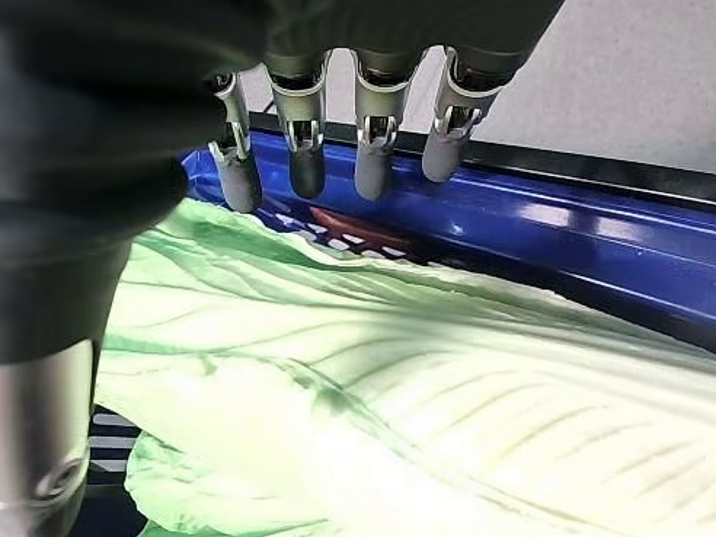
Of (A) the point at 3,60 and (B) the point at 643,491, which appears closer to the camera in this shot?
(A) the point at 3,60

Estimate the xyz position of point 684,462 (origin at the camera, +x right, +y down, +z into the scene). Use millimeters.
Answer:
(72, 43, 102)

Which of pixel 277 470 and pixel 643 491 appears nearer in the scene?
pixel 643 491

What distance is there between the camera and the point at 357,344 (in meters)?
0.131

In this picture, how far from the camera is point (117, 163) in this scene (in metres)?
0.050

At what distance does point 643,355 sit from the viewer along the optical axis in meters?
0.114

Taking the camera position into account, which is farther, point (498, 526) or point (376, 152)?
point (376, 152)

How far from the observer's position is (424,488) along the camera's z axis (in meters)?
0.116

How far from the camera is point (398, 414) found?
0.391 feet

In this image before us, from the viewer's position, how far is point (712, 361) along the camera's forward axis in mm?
113

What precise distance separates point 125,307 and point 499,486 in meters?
0.127

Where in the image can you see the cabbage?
(473, 409)

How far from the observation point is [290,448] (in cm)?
12.8

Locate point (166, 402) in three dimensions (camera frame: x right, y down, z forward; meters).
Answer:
(-0.064, 0.045, 0.148)

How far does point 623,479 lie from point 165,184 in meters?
0.112

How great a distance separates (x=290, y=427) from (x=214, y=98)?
0.092 m

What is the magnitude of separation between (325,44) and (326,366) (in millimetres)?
83

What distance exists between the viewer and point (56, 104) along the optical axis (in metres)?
0.043
